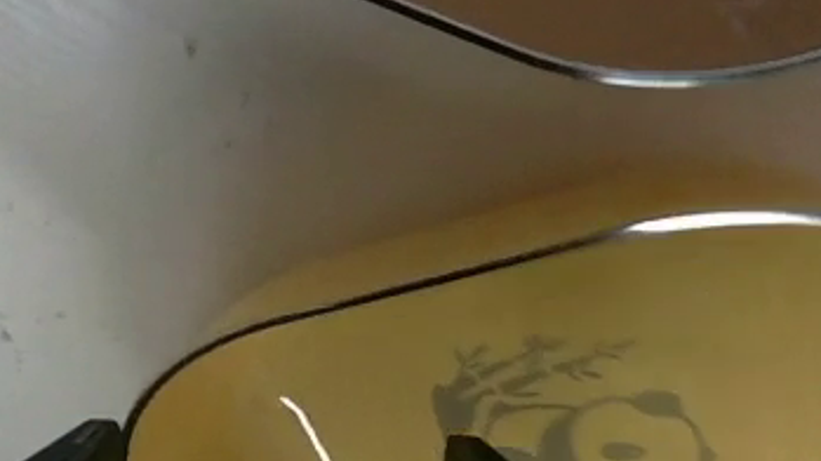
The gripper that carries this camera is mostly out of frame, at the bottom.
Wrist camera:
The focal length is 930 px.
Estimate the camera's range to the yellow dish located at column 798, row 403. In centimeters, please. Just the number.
16.8

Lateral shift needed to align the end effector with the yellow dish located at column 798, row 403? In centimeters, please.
right: 9.5

